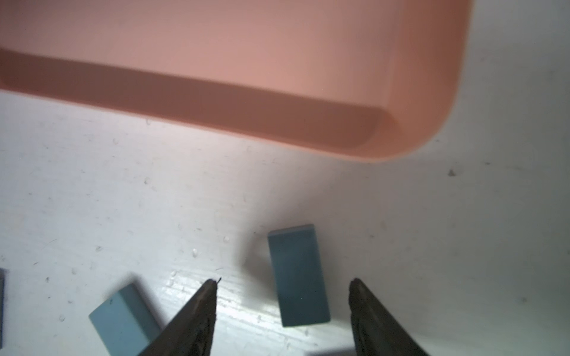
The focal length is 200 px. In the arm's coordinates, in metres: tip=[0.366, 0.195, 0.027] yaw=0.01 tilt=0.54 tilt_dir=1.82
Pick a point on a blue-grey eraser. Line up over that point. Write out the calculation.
Blue-grey eraser: pixel (297, 274)
Going straight down, the gripper lands at: (286, 283)
Error right in the image ≈ 0.006 m
Error up in the image ≈ 0.004 m
Image right, in the arm's axes = (cos(yaw), sin(yaw)) = (cos(0.01), sin(0.01)) = (1.000, 0.010)
Image up, in the arm's axes = (-sin(yaw), cos(yaw)) = (-0.010, 1.000)
Move = error right · image right + error up · image up = 0.006 · (1.000, 0.010) + 0.004 · (-0.010, 1.000) = (0.006, 0.004) m
Goal = tip + move = (0.366, 0.195) + (0.006, 0.004) = (0.372, 0.199) m
Distance to move = √(0.006² + 0.004²) = 0.007 m
Already lined up (within 0.02 m)? 0.007 < 0.02, so yes
